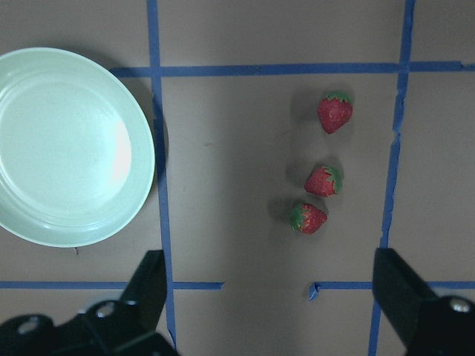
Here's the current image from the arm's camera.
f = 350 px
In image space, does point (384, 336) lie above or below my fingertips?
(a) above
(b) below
b
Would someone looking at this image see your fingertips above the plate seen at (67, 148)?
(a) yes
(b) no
b
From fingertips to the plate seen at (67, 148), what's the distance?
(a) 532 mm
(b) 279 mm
b
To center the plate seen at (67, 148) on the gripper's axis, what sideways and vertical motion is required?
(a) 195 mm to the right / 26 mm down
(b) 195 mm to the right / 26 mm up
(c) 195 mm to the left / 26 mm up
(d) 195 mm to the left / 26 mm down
c
